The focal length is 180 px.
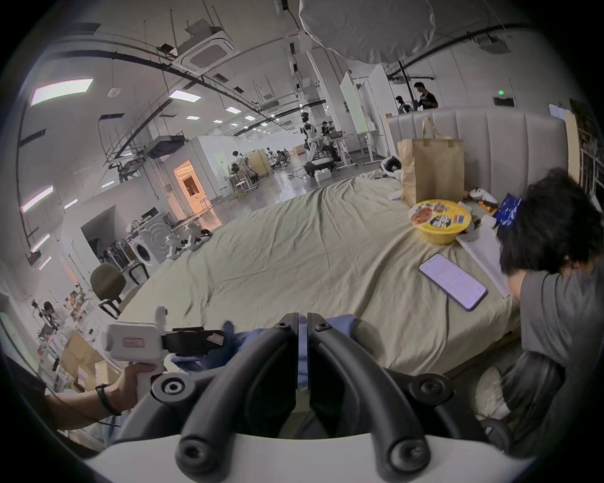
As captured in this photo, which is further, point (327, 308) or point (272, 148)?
point (272, 148)

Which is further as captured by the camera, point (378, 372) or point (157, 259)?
point (157, 259)

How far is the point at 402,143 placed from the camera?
479 millimetres

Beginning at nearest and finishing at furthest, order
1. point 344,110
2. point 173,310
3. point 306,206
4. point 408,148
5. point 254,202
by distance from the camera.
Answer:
point 408,148, point 173,310, point 306,206, point 254,202, point 344,110

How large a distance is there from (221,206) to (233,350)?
19.529 feet

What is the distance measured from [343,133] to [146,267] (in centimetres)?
494.0

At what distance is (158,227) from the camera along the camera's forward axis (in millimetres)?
2288

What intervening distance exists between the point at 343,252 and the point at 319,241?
12.1cm

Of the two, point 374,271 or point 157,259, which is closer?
point 374,271

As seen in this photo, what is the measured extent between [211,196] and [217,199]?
0.34 metres

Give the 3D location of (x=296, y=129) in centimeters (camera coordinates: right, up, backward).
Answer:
(-23.1, 443.6, -619.9)

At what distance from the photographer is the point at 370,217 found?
0.62 metres

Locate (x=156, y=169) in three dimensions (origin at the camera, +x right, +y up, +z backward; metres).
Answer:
(-6.226, 3.072, -5.573)

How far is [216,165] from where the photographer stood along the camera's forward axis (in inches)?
252.92

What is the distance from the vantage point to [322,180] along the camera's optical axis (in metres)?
3.53

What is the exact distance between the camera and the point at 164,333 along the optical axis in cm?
21.8

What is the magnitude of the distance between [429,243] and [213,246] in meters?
1.03

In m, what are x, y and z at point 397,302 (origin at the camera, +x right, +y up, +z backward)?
(0.191, -0.122, -0.313)

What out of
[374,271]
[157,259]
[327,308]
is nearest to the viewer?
[327,308]

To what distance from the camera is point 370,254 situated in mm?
464

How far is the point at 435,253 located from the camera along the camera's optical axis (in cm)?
36.9

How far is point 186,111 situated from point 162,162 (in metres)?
2.49

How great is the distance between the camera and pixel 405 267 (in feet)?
1.24
